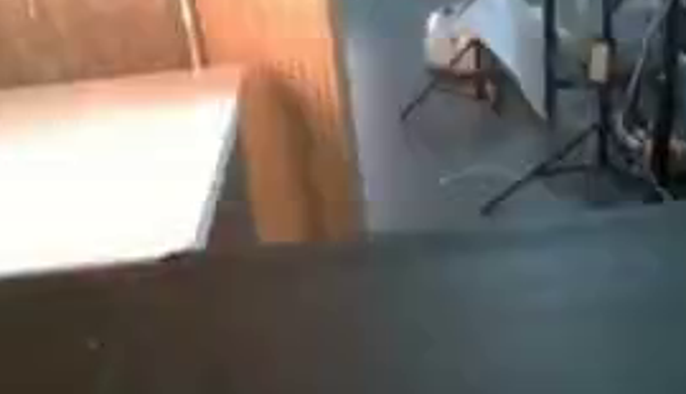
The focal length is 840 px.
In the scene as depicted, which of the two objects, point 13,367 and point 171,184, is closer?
point 13,367

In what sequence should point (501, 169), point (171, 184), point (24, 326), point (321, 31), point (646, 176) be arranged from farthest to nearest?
point (501, 169)
point (646, 176)
point (321, 31)
point (171, 184)
point (24, 326)

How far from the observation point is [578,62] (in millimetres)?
3481

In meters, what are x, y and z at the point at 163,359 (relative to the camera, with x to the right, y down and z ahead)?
(-0.106, 0.097, 0.496)

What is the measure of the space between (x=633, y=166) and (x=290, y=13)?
188.0 centimetres

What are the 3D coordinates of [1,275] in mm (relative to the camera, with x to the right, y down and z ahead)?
(-250, 60, 630)

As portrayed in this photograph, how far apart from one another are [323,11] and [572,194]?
5.798 ft

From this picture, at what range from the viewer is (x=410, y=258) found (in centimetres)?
57.8

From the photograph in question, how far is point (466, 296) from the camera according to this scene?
1.716 ft

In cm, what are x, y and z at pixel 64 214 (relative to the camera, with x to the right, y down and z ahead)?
(-23.5, 1.7, 73.0)

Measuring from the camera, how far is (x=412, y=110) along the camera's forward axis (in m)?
3.620

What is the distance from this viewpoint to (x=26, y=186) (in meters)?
0.802

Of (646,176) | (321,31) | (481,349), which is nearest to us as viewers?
(481,349)

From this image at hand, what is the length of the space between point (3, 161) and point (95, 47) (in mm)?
486

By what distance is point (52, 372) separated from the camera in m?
0.499

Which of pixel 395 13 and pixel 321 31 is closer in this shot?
pixel 321 31

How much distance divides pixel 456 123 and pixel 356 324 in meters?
2.973

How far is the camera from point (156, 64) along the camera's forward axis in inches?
53.11

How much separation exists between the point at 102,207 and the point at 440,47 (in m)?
3.402

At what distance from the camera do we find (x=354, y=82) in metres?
4.154

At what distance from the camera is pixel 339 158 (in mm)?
1071

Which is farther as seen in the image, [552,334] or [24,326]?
[24,326]

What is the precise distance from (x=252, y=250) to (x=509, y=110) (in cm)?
297.9
